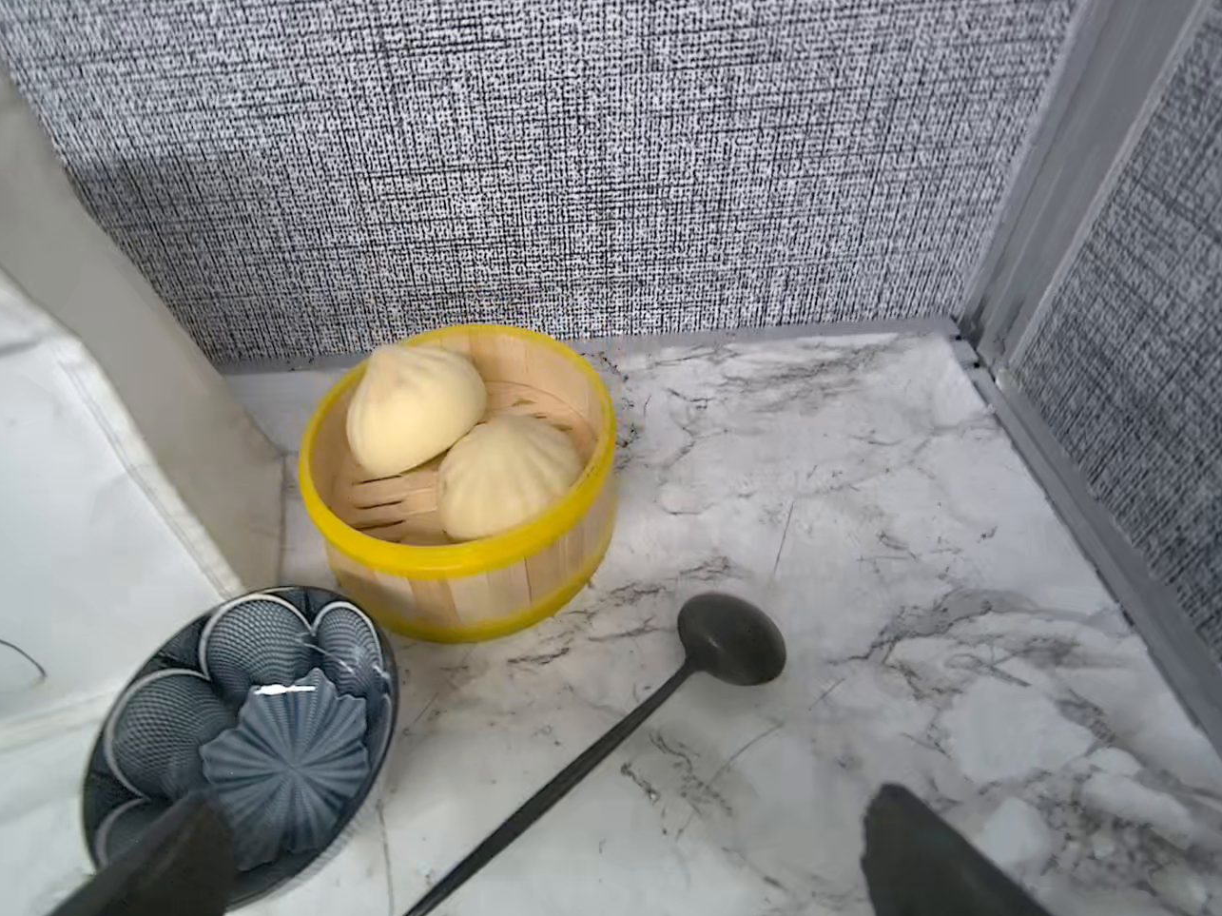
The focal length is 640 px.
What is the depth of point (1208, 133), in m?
0.334
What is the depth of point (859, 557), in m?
0.335
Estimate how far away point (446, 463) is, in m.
0.318
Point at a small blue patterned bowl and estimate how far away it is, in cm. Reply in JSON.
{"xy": [286, 651], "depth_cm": 28.4}
